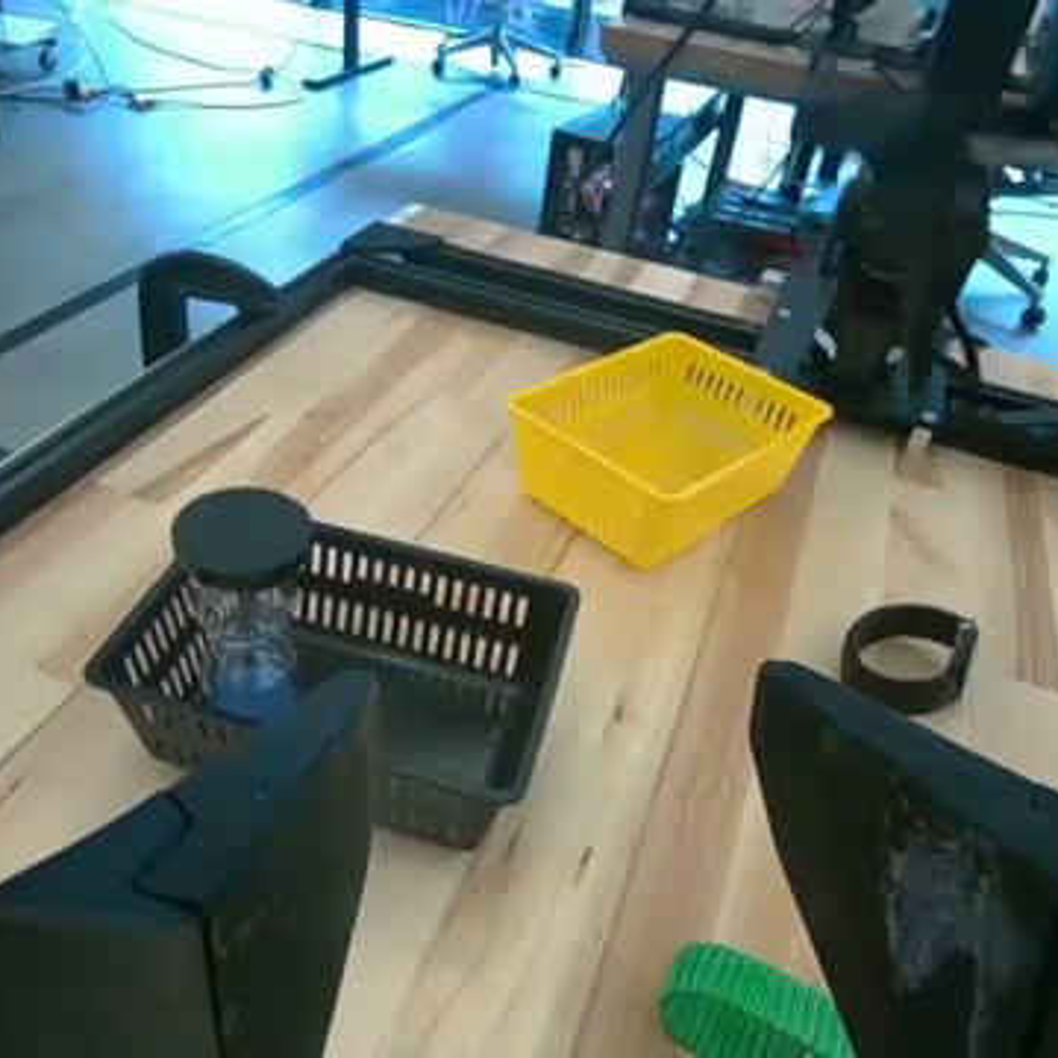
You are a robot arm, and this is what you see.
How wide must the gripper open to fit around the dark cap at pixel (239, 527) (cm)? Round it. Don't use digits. Four centimetres
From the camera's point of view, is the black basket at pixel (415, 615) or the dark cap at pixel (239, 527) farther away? The black basket
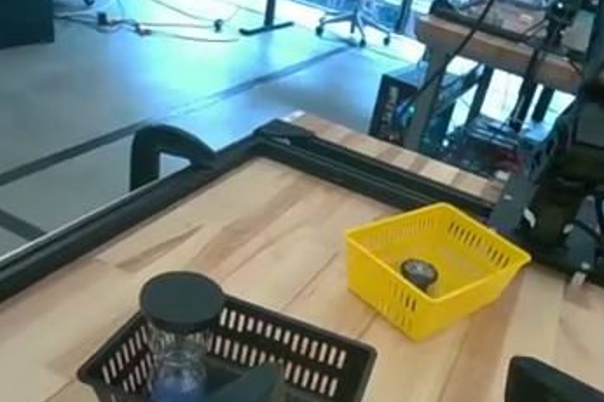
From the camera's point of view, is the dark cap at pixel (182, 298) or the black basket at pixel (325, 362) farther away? The black basket
